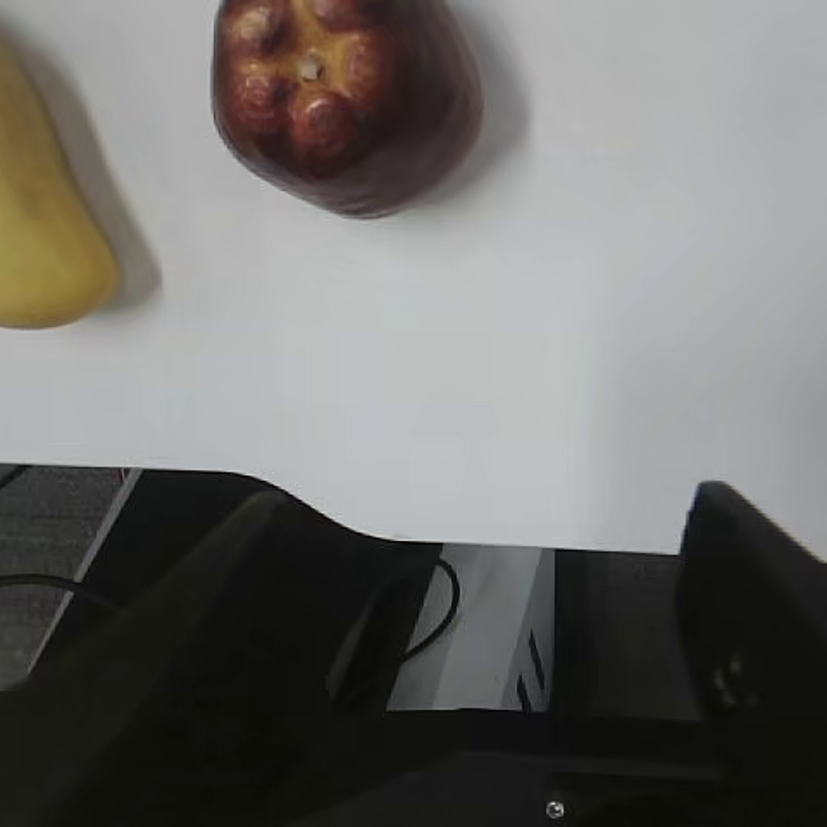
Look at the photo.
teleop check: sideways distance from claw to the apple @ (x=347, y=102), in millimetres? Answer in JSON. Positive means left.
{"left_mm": 31}
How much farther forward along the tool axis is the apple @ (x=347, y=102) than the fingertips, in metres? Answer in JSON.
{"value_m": 0.105}
